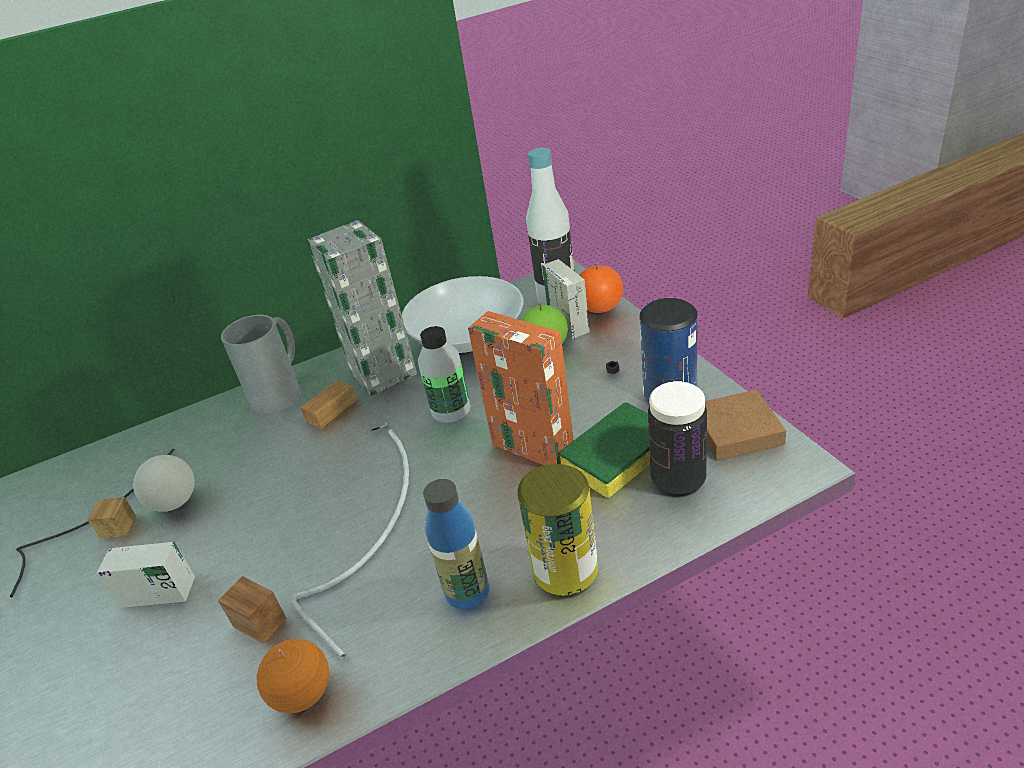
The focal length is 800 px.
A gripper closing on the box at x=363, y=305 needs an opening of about 86 mm.
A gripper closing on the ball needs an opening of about 64 mm.
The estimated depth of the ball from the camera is 919 mm.
